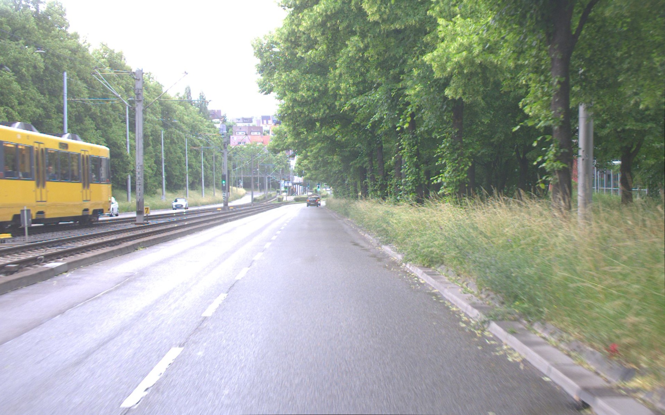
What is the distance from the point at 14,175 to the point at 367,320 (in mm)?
25310

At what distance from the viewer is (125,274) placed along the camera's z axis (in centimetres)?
2035

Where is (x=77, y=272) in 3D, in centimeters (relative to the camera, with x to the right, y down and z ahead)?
(-444, 121, 2082)

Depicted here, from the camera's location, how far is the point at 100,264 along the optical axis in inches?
919

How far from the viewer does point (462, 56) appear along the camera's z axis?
2353cm

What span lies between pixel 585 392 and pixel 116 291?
10.0m

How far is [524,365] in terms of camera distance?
1040cm

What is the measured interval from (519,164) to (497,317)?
195 feet

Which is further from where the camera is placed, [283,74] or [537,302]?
[283,74]

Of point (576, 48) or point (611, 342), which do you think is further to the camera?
point (576, 48)

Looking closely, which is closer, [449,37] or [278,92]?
[449,37]

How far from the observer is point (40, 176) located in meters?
40.5

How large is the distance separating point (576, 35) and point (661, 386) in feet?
31.4

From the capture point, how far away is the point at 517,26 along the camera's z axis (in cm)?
1768

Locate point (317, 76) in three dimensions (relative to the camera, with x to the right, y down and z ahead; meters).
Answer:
(-0.53, -5.02, 47.10)

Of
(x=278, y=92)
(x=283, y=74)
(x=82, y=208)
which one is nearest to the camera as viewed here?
(x=82, y=208)

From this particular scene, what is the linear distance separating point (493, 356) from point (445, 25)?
1535 cm

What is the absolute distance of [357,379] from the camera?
9.50 metres

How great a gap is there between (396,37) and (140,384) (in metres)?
22.3

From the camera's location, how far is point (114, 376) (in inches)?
374

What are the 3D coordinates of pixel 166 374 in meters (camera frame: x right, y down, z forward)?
(-1.33, 1.39, 9.68)

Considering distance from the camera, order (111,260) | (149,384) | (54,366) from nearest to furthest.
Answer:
(149,384) < (54,366) < (111,260)

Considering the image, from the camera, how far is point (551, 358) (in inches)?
399
